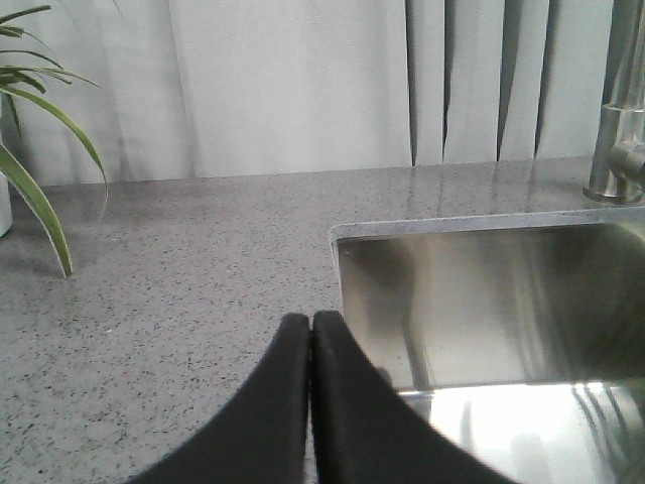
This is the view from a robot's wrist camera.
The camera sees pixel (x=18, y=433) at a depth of 26.1cm.
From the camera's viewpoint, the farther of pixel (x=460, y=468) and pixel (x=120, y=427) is pixel (x=120, y=427).
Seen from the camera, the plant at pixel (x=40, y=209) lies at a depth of 40.2cm.
